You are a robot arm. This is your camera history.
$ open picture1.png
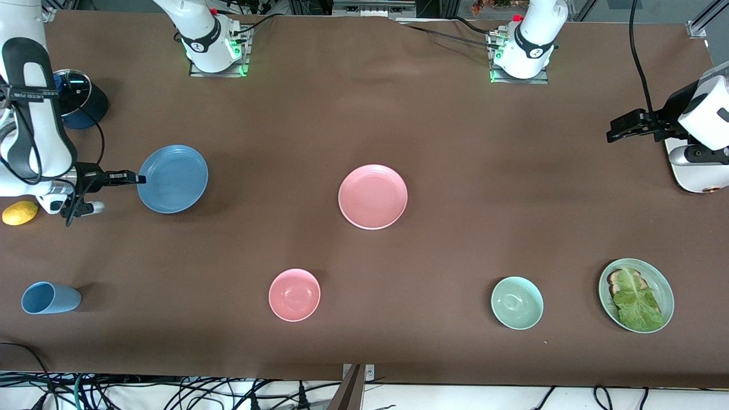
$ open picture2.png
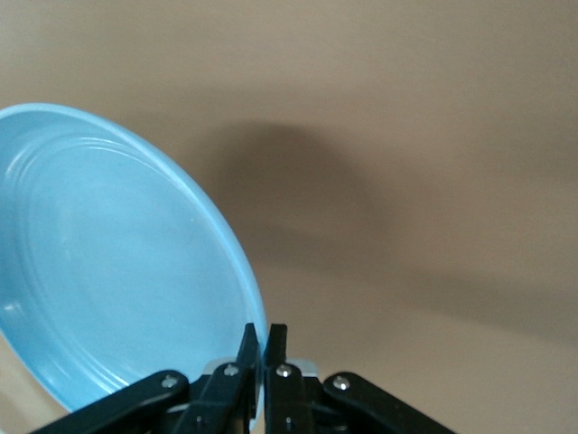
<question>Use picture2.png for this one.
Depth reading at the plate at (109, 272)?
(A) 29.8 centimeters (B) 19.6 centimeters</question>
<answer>(B) 19.6 centimeters</answer>
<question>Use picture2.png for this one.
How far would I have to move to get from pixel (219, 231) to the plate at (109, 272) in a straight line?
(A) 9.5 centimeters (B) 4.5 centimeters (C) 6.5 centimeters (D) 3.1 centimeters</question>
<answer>(A) 9.5 centimeters</answer>
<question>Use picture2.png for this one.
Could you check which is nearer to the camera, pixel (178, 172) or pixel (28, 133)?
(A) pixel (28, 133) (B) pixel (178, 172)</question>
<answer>(B) pixel (178, 172)</answer>
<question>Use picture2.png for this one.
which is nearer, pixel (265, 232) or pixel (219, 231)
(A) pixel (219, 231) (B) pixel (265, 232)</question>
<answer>(A) pixel (219, 231)</answer>
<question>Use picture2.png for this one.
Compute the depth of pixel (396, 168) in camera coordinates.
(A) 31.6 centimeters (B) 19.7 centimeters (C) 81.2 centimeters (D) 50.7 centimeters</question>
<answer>(B) 19.7 centimeters</answer>
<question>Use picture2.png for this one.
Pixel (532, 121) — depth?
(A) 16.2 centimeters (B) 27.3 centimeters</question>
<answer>(A) 16.2 centimeters</answer>
